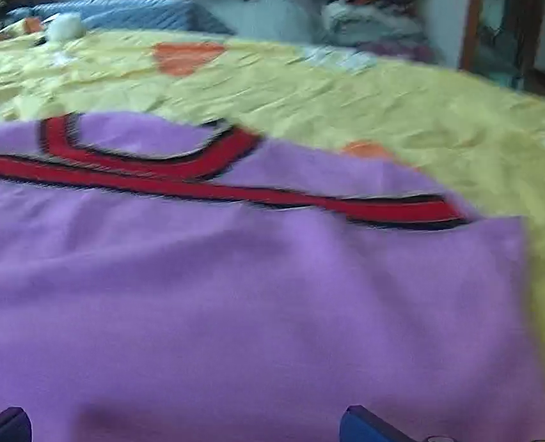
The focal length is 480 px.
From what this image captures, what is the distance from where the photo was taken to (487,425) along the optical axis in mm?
164

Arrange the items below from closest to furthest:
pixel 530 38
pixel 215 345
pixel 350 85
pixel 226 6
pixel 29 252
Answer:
1. pixel 215 345
2. pixel 29 252
3. pixel 350 85
4. pixel 226 6
5. pixel 530 38

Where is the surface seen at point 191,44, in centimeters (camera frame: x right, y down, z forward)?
(-10.3, -25.0, 63.3)

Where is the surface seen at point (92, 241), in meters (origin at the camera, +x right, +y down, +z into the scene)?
(-0.095, 0.009, 0.241)

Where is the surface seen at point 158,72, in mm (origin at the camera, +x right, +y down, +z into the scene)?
(-123, -173, 519)

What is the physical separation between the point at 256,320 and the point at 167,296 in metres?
0.042

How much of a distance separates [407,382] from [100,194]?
20.0 centimetres

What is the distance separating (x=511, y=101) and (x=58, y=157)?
52.5 cm

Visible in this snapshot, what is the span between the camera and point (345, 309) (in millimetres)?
212

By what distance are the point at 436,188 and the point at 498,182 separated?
0.261 ft

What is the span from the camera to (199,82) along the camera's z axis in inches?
19.33

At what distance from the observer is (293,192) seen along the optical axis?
292mm

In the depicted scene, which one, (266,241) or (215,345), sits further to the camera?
(266,241)

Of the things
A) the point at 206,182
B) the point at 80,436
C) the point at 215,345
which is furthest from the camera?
the point at 206,182

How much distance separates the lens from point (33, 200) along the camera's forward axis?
266mm

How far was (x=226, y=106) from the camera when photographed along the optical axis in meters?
0.439

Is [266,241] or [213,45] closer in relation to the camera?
[266,241]

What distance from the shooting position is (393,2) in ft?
5.923

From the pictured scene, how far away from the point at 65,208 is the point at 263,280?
0.414 ft

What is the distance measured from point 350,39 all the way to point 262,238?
1.841 m

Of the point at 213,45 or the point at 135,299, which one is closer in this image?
the point at 135,299

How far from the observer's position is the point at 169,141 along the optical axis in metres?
0.329

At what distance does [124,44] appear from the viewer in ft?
2.078
